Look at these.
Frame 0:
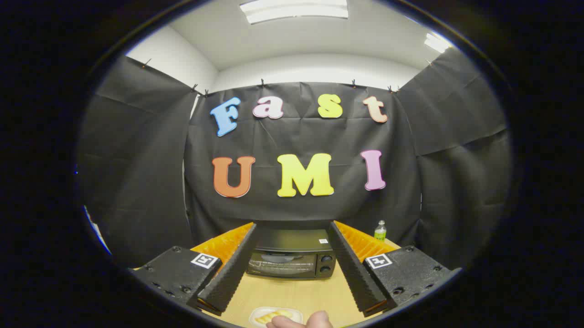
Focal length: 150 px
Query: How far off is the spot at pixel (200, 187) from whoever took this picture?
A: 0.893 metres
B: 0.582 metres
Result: A
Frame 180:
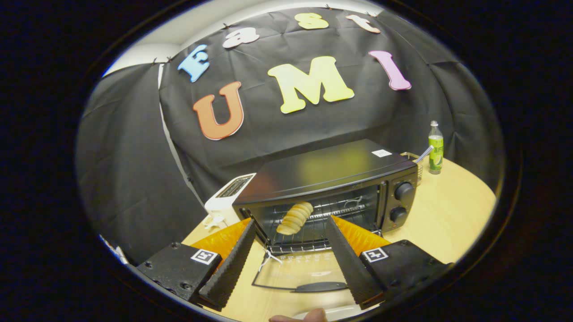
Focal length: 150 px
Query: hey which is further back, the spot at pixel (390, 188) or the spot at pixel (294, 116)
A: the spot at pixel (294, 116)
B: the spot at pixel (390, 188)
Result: A
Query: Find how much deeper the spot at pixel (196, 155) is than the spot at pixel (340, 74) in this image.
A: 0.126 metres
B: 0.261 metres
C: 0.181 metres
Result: C
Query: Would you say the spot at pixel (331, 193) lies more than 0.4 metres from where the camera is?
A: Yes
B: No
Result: B
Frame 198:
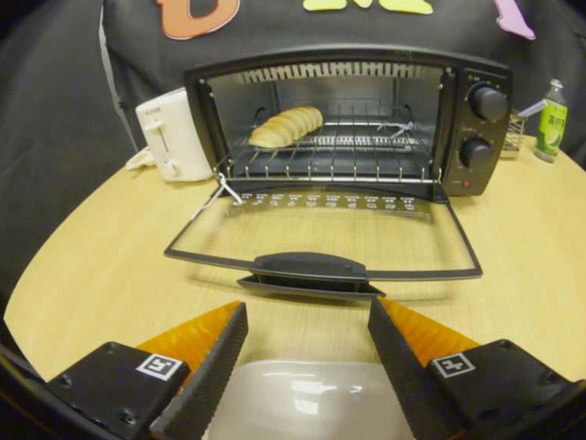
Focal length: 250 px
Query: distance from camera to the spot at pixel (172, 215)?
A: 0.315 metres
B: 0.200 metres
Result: A
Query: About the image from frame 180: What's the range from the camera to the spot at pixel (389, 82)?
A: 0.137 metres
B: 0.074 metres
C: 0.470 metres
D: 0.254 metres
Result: C
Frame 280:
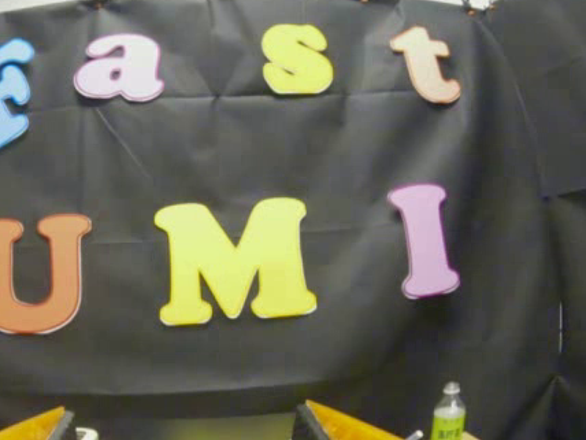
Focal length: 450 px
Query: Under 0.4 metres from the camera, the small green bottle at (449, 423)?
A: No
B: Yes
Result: A
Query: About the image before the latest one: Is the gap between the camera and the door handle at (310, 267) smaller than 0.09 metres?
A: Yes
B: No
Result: B
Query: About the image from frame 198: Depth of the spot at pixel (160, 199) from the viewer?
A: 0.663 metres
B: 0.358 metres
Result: B
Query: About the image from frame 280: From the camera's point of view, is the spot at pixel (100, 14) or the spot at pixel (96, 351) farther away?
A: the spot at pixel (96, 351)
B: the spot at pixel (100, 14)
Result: B
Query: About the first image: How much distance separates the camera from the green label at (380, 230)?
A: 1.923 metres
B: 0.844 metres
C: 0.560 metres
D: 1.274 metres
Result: C
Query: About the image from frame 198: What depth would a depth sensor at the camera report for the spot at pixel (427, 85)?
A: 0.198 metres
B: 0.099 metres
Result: A
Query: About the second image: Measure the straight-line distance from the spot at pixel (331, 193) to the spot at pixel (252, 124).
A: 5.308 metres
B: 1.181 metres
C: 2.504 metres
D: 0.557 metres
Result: D
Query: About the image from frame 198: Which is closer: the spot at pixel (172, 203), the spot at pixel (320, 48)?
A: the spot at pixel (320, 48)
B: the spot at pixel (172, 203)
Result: A
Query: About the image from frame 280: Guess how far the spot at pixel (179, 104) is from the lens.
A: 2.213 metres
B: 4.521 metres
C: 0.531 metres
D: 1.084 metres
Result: D
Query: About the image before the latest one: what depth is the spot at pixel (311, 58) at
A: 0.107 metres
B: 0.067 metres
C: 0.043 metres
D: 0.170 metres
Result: D
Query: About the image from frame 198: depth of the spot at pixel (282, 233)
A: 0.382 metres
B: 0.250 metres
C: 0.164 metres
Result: B
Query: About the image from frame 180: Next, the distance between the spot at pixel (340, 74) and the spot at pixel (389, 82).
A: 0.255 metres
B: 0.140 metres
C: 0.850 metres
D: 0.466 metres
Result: A
